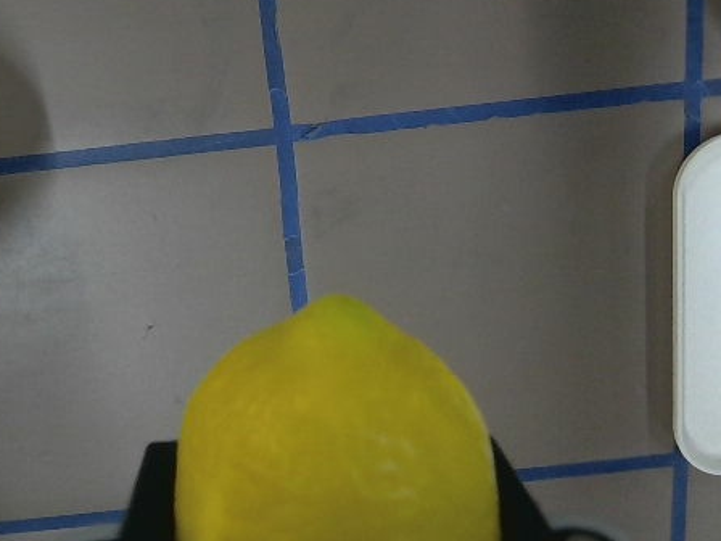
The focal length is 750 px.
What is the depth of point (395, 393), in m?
0.130
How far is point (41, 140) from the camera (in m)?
0.433
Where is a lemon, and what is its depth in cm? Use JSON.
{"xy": [335, 466], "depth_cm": 12.2}
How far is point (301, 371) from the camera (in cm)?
13.2
